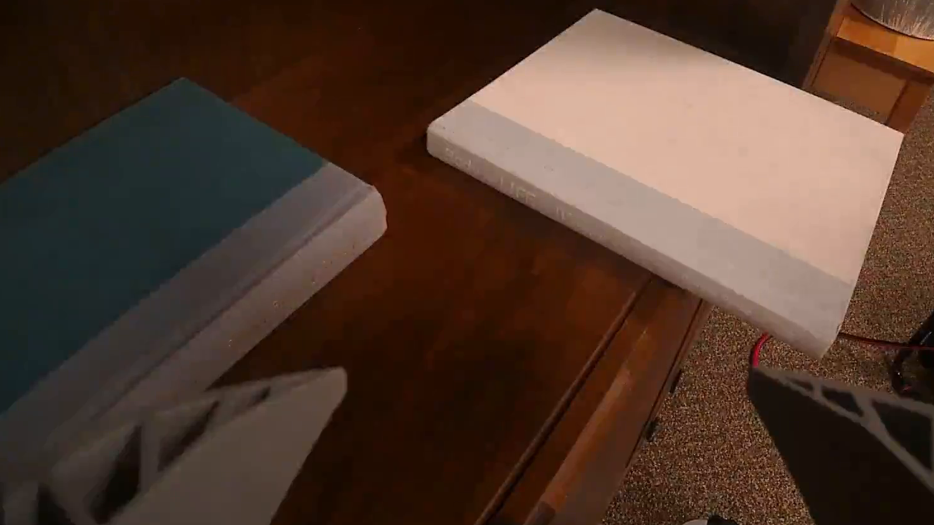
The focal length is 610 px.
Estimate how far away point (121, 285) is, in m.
0.242
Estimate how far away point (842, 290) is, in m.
0.290
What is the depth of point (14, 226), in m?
0.256
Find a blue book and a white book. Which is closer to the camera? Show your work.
Blue book: pixel (103, 284), depth ≈ 24.1 cm
White book: pixel (717, 175), depth ≈ 34.1 cm
Comparison: 24.1 < 34.1
Answer: blue book
